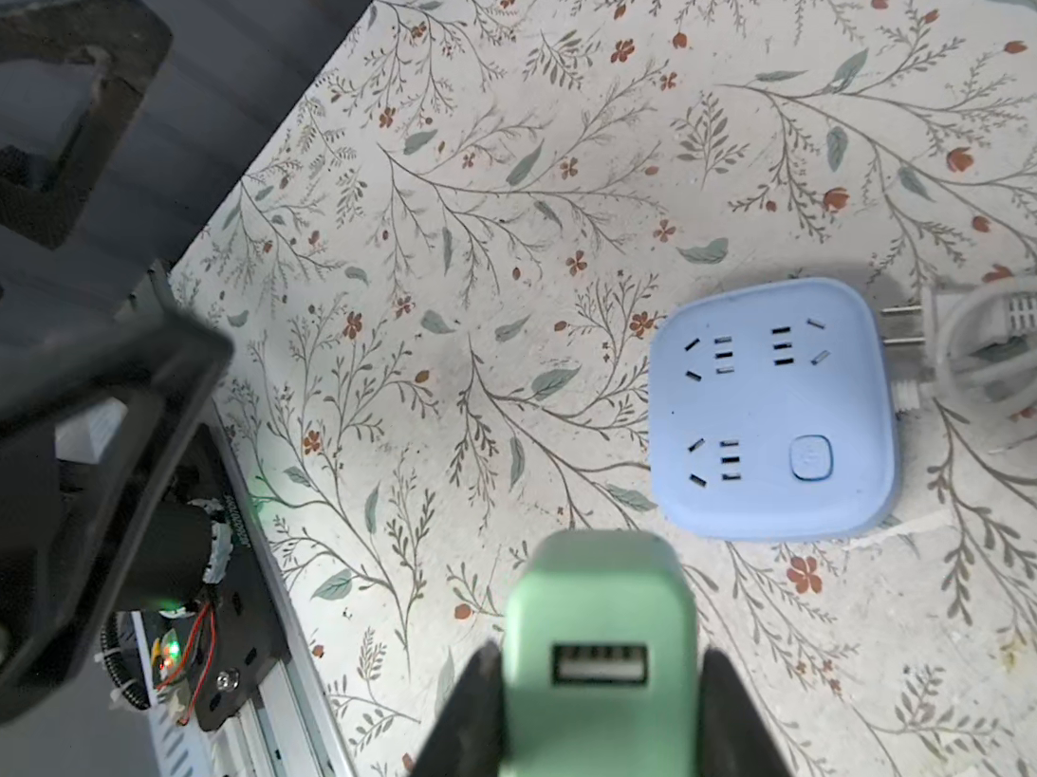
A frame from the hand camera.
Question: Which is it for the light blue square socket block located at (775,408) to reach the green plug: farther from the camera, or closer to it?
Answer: Closer

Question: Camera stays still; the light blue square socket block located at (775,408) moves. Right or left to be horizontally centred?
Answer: Left

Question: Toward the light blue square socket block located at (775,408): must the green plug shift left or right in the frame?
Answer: Right

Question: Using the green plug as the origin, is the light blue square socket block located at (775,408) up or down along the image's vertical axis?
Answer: Up

